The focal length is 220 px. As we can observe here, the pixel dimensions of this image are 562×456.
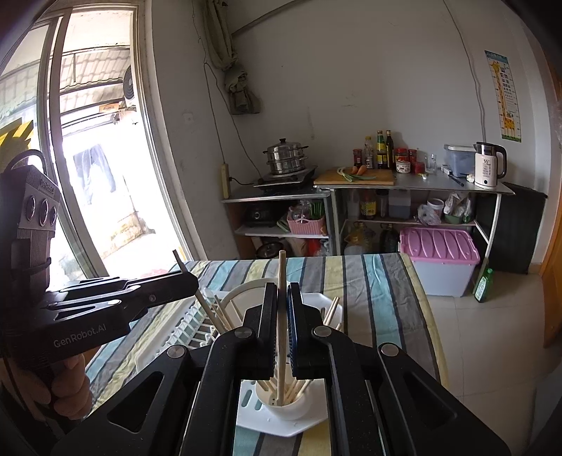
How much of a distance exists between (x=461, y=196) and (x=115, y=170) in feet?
11.667

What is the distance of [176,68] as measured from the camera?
36.12 inches

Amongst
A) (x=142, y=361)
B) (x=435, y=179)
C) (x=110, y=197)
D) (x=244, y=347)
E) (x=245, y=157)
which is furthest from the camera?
(x=110, y=197)

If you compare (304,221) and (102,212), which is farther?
(102,212)

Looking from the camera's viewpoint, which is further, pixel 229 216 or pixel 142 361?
pixel 229 216

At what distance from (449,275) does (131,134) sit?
361.1cm

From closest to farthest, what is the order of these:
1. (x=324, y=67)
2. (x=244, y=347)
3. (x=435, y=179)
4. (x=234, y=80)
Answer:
(x=244, y=347)
(x=435, y=179)
(x=324, y=67)
(x=234, y=80)

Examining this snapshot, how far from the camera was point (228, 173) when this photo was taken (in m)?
1.374

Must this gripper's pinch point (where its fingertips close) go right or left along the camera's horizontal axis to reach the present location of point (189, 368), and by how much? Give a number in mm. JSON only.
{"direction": "left", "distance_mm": 33}

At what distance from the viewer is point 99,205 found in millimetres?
2077

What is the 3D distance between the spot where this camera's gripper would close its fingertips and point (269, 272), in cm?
43.8

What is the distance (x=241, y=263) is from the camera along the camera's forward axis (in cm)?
62.7

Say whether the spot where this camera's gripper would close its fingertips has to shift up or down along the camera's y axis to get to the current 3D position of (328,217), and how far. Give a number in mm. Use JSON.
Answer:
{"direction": "up", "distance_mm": 137}

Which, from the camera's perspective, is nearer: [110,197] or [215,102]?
[215,102]

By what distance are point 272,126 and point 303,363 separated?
170.2cm

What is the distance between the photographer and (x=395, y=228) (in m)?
1.412

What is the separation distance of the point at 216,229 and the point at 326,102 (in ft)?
3.842

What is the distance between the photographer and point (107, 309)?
7.1 cm

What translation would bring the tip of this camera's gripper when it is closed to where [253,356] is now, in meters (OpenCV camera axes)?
(-0.011, 0.007, -0.060)

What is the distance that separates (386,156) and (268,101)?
95.7 cm

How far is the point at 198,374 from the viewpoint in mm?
63

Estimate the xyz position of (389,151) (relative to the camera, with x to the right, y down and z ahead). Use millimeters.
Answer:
(722, -550, 1214)

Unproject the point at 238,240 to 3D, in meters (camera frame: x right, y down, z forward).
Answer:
(-0.308, 0.038, 1.604)

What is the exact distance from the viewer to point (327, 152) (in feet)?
4.768

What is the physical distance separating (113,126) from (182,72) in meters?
2.312

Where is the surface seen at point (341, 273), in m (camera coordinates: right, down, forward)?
(0.150, 0.092, 0.500)

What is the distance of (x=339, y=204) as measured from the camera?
49.21 inches
